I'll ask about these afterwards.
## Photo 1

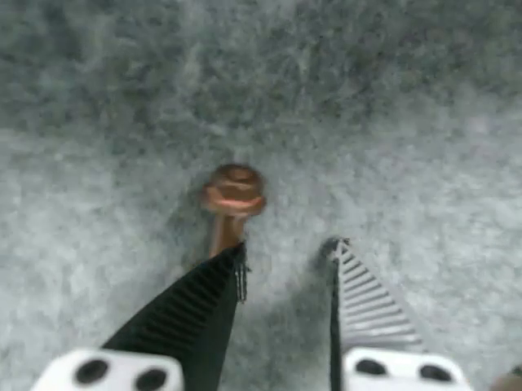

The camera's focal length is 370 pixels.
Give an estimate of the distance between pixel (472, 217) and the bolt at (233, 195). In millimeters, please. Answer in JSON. {"estimate_mm": 76}
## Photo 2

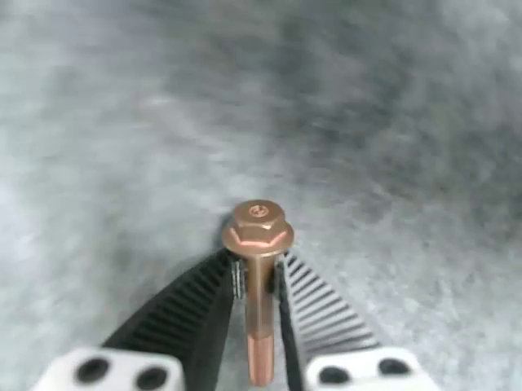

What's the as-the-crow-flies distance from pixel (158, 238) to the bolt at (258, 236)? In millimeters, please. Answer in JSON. {"estimate_mm": 47}
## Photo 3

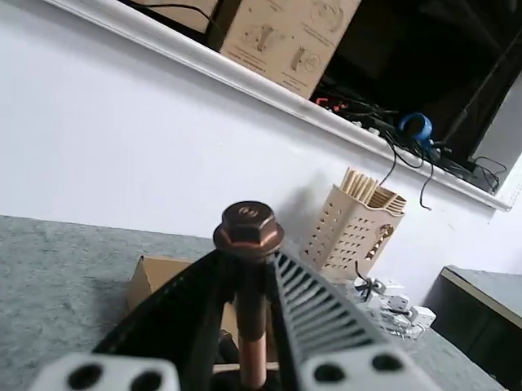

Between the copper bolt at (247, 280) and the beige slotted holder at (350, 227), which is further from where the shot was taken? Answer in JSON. {"estimate": "beige slotted holder"}
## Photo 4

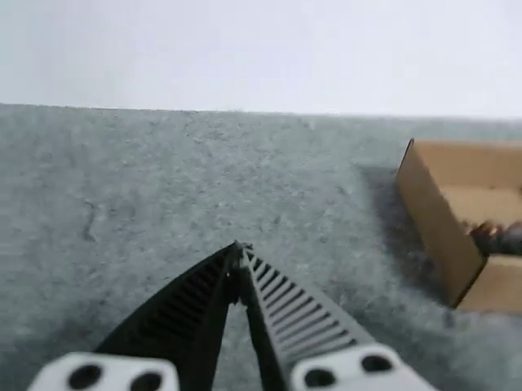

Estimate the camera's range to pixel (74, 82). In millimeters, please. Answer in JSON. {"estimate_mm": 414}
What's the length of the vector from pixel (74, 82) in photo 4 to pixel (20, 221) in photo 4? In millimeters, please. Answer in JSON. {"estimate_mm": 202}
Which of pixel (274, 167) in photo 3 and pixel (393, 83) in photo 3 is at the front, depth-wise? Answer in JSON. {"estimate": "pixel (274, 167) in photo 3"}
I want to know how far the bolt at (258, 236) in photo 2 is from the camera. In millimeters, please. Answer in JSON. {"estimate_mm": 114}
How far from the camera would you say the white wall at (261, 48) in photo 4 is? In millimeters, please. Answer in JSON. {"estimate_mm": 413}
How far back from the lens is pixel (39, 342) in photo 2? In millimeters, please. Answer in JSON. {"estimate_mm": 171}
